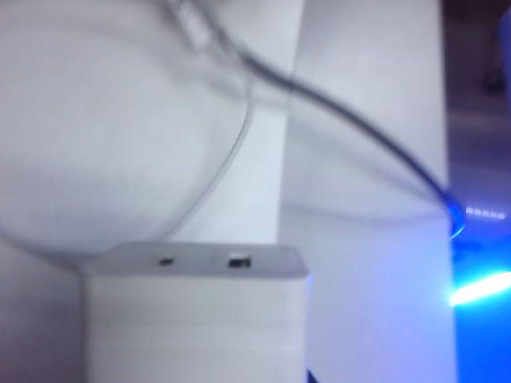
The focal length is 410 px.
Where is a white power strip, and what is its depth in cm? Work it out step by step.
Position in the image: (194, 327)
Endpoints: (84, 332), (304, 332)
Apparent size = 304 - 84 = 220 px
Physical size ≈ 3.9 cm
Distance = focal length × physical size / apparent size = 410 × 3.9 / 220 = 7.3 cm
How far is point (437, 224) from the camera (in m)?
0.304
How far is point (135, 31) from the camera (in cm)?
25.3
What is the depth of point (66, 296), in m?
0.205
